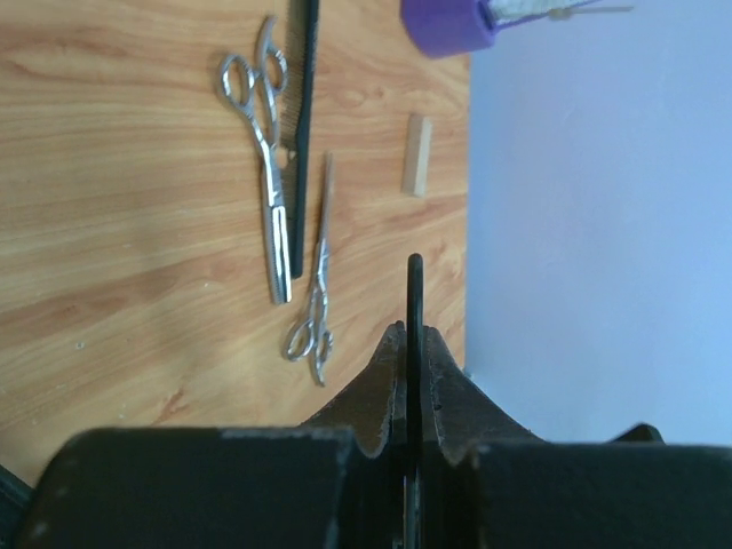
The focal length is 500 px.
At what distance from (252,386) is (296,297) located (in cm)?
6.5

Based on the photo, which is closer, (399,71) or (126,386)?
(126,386)

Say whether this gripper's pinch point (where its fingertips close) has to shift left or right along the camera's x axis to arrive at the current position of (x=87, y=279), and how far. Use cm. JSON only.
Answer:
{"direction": "left", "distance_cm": 12.5}

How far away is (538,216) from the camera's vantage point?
670 millimetres

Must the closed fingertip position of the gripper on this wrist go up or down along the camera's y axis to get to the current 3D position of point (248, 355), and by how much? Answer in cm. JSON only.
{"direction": "down", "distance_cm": 2.9}

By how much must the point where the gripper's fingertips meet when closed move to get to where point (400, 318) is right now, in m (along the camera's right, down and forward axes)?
(0.022, 0.026, 0.352)

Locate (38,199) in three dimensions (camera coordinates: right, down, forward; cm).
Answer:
(-11.7, -2.7, 19.0)

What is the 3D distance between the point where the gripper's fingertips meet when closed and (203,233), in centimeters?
15.3

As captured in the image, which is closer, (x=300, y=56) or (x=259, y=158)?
(x=259, y=158)

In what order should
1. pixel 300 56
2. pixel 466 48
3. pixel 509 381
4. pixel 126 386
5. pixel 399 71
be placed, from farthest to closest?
pixel 509 381
pixel 466 48
pixel 399 71
pixel 300 56
pixel 126 386

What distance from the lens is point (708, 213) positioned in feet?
1.890

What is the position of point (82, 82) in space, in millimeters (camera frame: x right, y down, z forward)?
(-107, -73, 200)

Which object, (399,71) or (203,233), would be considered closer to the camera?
(203,233)

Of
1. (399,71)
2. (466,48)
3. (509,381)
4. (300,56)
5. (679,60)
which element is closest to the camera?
(300,56)

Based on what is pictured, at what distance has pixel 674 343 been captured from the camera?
0.629m

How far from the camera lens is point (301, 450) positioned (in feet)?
0.112

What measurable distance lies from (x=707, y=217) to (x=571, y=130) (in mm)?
204

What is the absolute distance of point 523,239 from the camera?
2.255 feet

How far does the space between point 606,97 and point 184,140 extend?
550 mm

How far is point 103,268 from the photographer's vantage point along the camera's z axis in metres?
0.215

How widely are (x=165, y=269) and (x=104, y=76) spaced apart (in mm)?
85

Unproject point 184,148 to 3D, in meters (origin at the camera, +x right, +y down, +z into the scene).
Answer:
(-0.085, -0.060, 0.246)

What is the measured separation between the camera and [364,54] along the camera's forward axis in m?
0.386

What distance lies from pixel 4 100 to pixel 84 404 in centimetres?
11.7

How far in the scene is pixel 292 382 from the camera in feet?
1.124

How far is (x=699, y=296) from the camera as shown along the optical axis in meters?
0.602

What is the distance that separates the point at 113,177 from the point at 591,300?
62.1cm
